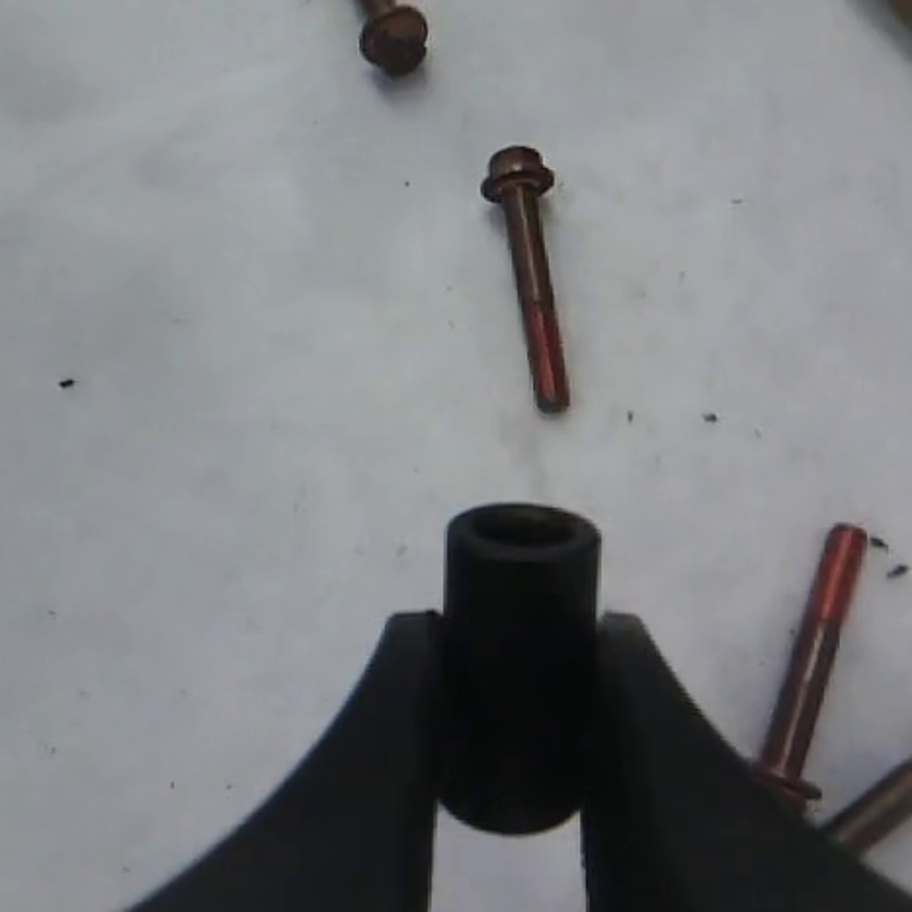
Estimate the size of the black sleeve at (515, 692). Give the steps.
True size ~ 3.8 cm
Edges: (510, 835), (523, 505)
Apparent size = sqrt((523 - 510)**2 + (835 - 505)**2) = 330 px
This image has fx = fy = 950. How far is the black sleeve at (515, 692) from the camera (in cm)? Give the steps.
Depth = focal length * true size / apparent size = 950 * 3.8 / 330 = 10.9 cm
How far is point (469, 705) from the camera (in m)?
0.110
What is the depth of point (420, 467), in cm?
25.5
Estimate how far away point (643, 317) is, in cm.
26.6
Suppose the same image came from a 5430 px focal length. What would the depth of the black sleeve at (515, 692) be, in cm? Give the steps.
Depth = focal length * true size / apparent size = 5430 * 3.8 / 330 = 62.5 cm
